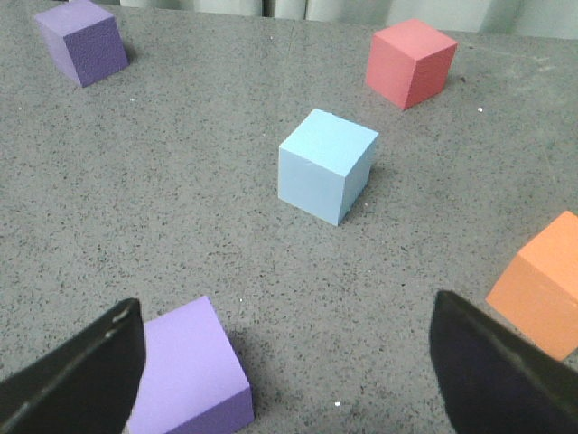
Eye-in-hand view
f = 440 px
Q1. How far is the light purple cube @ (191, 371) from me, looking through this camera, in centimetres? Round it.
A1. 24 cm

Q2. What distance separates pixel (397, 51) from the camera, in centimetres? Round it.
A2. 45 cm

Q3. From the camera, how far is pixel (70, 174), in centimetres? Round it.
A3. 41 cm

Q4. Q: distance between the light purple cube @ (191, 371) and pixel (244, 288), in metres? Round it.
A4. 0.10 m

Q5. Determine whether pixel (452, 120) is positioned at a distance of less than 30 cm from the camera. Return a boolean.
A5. false

